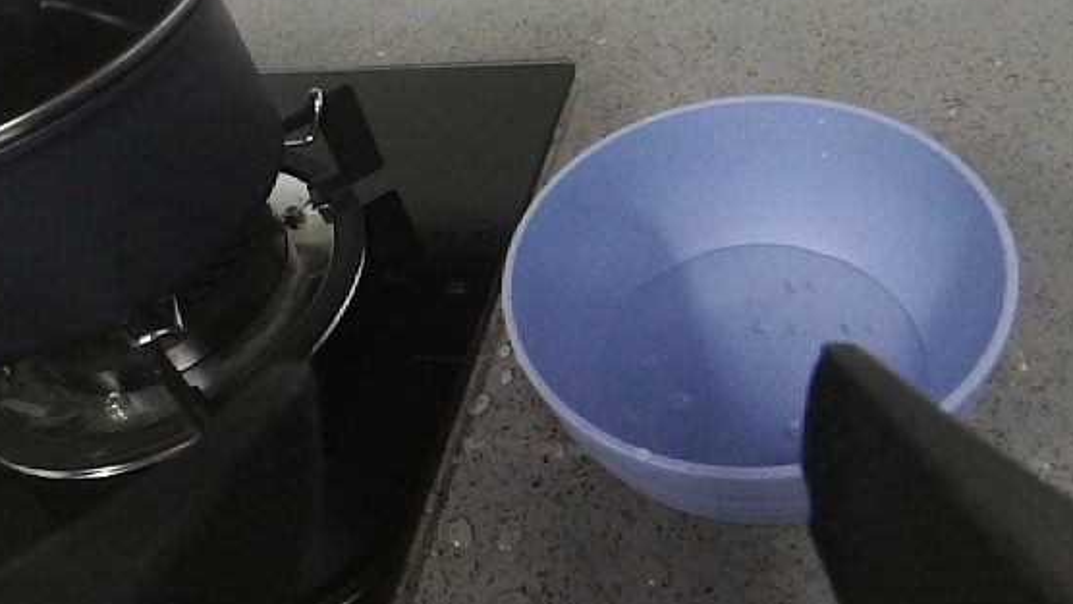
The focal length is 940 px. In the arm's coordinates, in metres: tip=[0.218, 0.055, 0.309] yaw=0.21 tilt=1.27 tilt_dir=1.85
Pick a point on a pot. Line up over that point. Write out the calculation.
Pot: at (78, 166)
Spot straight below the gripper: below the image
Gap right in the image ≈ -0.158 m
Gap up in the image ≈ 0.153 m
Image right, in the arm's axes = (cos(yaw), sin(yaw)) = (cos(0.21), sin(0.21)) = (0.978, 0.208)
Image up, in the arm's axes = (-sin(yaw), cos(yaw)) = (-0.208, 0.978)
Move = gap right × image right + gap up × image up = -0.158 × (0.978, 0.208) + 0.153 × (-0.208, 0.978) = (-0.186, 0.117) m
New position = tip + move = (0.218, 0.055) + (-0.186, 0.117) = (0.032, 0.172) m
Distance to move = √((-0.186)² + 0.117²) = 0.220 m
Already lined up (within 0.02 m)? 0.220 ≥ 0.02, so no
